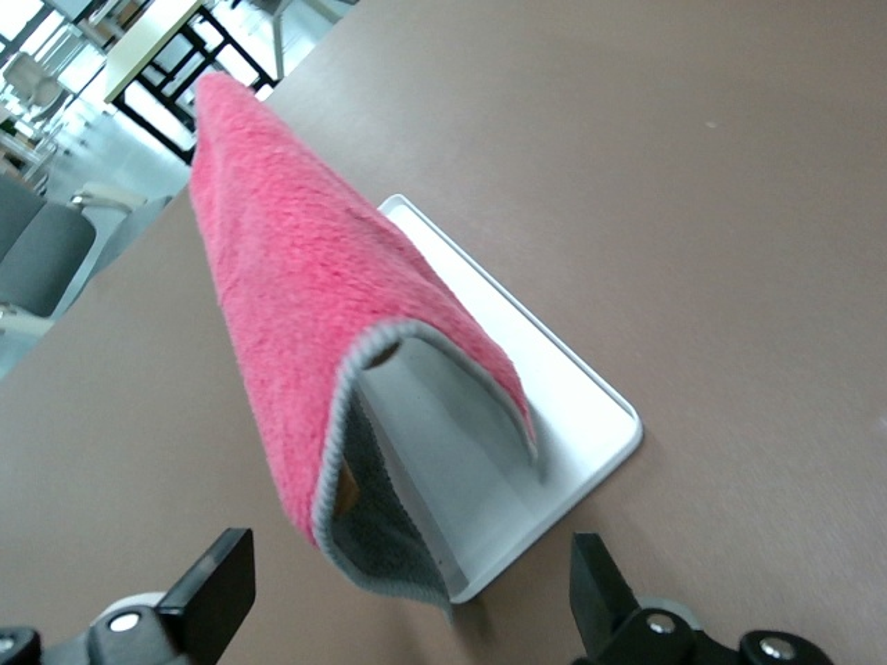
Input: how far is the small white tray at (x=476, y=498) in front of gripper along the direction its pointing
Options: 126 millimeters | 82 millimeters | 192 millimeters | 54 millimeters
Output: 54 millimeters
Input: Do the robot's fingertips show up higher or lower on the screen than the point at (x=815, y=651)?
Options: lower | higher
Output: higher
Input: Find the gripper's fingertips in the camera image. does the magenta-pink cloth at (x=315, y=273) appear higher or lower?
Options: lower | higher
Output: higher
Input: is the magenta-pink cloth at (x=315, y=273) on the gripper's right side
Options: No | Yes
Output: No
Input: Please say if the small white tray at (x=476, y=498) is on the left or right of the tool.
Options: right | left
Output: right
